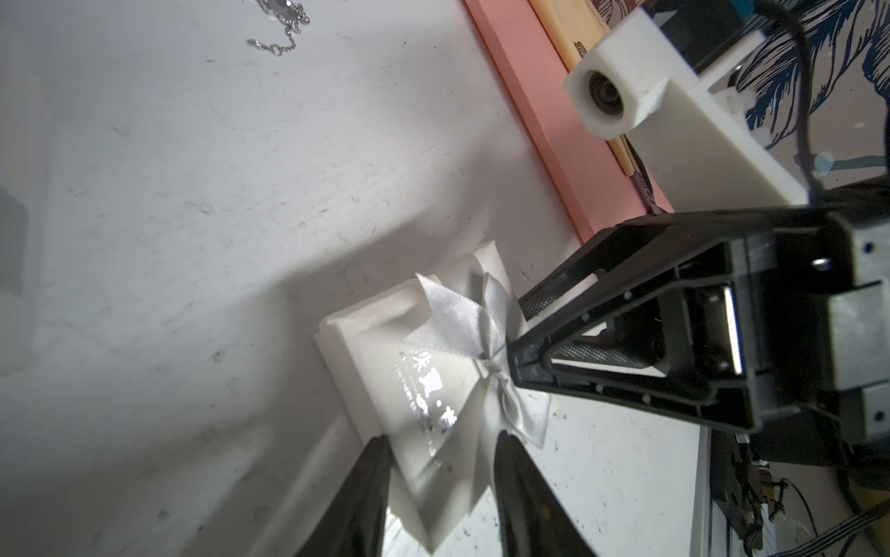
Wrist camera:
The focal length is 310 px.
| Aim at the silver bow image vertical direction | up |
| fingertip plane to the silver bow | 1 in |
